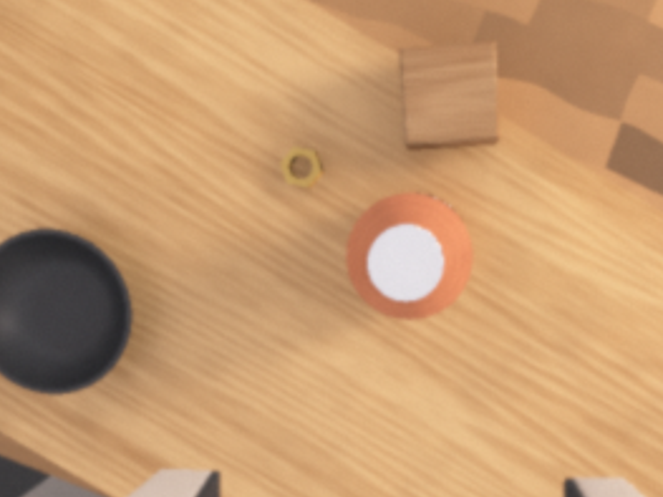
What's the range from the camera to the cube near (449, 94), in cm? 40.6cm
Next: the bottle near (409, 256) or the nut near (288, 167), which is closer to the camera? the bottle
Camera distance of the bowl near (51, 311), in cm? 48.2cm
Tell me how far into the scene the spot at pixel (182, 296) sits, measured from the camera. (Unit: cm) 47.6cm
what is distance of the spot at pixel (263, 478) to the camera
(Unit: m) 0.476m
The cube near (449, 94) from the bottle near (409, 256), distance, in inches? 4.1in
